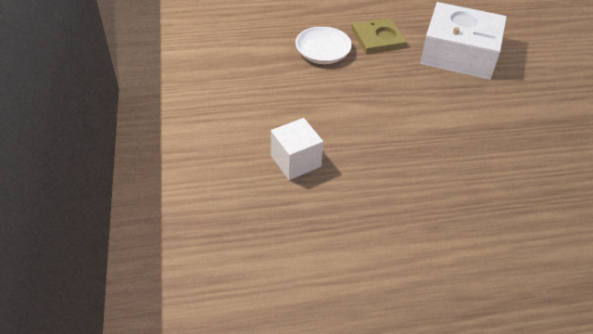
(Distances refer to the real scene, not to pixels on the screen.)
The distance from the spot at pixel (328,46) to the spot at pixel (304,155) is 0.240 m.
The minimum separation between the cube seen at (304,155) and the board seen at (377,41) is 0.196 m.
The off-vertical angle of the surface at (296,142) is 90 degrees.
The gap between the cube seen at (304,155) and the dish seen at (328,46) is 0.142 m.
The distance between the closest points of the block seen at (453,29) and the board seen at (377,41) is 0.026 m.
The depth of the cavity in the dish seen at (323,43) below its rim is 0.013 m.
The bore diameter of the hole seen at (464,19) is 0.038 m.
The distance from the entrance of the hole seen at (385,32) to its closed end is 0.007 m.
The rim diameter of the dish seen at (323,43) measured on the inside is 0.074 m.
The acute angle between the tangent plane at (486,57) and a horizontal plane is 90 degrees.
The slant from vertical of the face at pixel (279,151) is 0 degrees.
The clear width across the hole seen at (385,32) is 0.030 m.
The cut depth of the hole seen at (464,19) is 0.005 m.
